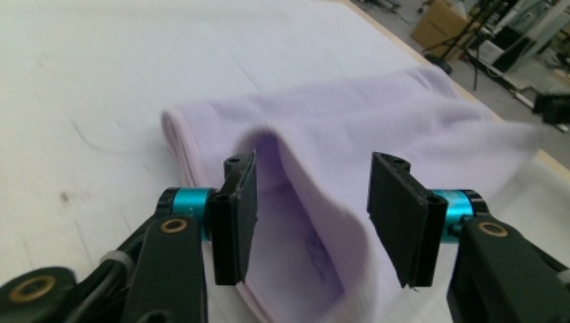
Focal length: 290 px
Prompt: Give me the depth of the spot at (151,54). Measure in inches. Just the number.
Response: 9.7

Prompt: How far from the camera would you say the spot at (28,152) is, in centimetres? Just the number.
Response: 15.5

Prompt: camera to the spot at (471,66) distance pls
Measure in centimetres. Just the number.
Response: 277.2

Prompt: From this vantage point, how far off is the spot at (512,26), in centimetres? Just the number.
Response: 278.3

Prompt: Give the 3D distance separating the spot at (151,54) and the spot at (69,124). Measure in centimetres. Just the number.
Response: 9.9

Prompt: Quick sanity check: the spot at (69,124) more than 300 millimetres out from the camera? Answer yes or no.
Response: No.

